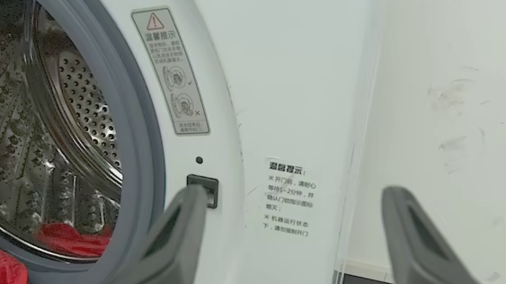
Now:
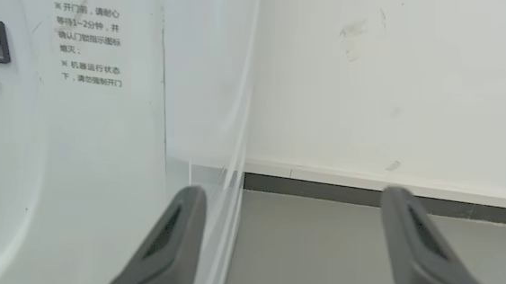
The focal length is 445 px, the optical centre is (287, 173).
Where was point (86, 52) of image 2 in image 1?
[285, 210]
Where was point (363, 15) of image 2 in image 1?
[464, 132]
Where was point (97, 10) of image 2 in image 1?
[300, 182]
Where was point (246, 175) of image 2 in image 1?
[347, 277]
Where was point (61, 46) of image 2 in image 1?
[267, 205]
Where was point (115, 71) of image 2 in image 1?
[304, 225]
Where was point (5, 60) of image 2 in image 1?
[214, 206]
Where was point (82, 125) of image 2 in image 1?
[269, 261]
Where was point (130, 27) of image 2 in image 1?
[322, 196]
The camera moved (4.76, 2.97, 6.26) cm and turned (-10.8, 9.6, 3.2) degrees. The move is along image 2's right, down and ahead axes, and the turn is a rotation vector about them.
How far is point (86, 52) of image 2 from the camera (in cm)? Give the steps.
Same point in image 1: (285, 210)
Lens distortion: small
With the camera's turn undone = (285, 210) rotated by (10.8, -9.6, -3.2) degrees = (209, 128)
Disparity in x = 209 - 86 = 123 px
Pixels from centre = 209 - 287 = -78 px
Depth = (focal length × move right - pixels from centre × move ahead) / disparity = (445 × 4.76 - (-78) × 6.26) / 123 = (2118.2 - (-488.28)) / 123 = 2606.48 / 123 = 21.2 cm
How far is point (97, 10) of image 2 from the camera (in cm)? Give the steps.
Same point in image 1: (300, 182)
Lens distortion: small
With the camera's turn undone = (300, 182) rotated by (10.8, -9.6, -3.2) degrees = (223, 98)
Disparity in x = 223 - 97 = 126 px
Pixels from centre = 223 - 287 = -64 px
Depth = (focal length × move right - pixels from centre × move ahead) / disparity = (445 × 4.76 - (-64) × 6.26) / 126 = (2118.2 - (-400.64)) / 126 = 2518.84 / 126 = 20.0 cm
